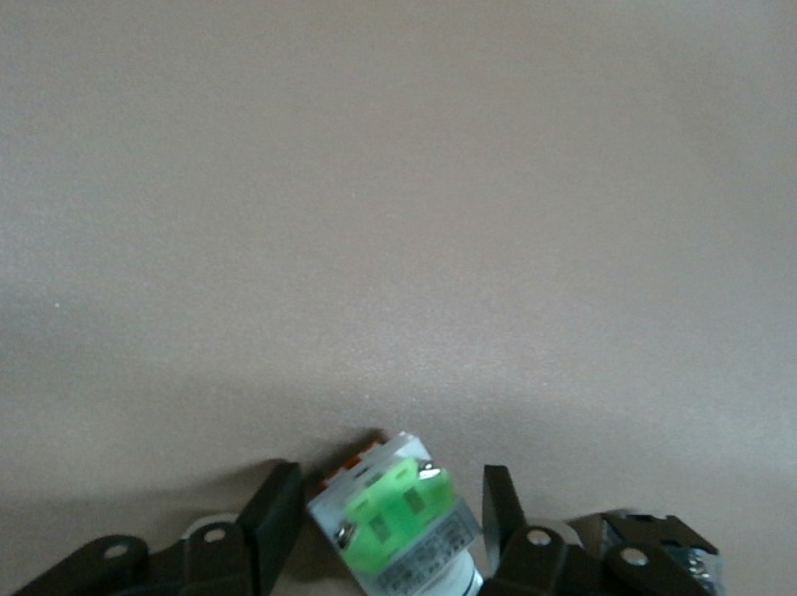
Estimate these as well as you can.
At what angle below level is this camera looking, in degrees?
67 deg
